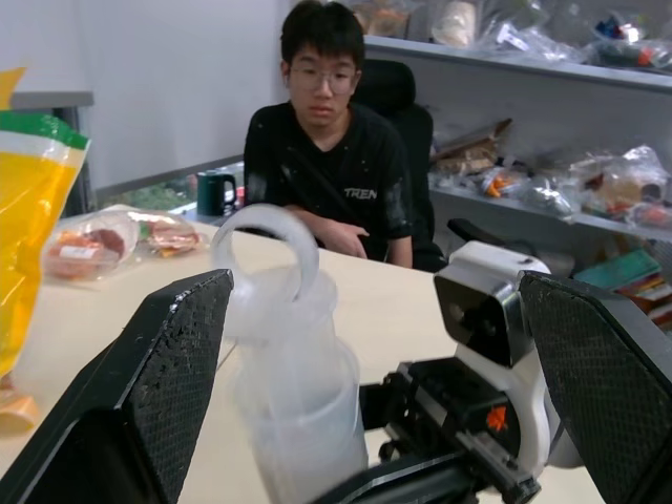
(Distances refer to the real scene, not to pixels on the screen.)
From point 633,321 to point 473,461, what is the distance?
0.114 meters

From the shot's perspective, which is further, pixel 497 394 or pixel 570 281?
pixel 497 394

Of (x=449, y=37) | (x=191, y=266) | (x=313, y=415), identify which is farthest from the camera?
(x=449, y=37)

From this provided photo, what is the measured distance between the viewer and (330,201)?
1003 mm

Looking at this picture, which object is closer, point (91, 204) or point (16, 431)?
point (16, 431)

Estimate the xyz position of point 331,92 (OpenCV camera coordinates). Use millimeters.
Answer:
(-5, -345, 882)

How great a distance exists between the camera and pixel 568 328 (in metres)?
0.081

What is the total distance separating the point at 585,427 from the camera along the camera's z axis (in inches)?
2.99

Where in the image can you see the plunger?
[268,247]

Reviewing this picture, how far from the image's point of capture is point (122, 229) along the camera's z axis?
1.874 ft

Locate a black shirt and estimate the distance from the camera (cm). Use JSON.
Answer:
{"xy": [327, 173], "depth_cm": 98.3}

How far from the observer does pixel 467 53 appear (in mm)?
1320

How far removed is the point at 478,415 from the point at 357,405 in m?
0.049

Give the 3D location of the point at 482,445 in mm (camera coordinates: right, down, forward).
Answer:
(58, 74, 160)

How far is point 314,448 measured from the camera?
0.150 m

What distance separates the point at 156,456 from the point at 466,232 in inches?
49.25

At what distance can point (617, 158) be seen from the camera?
4.429ft

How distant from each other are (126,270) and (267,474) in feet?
1.525

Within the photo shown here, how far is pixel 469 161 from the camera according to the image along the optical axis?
4.892 feet
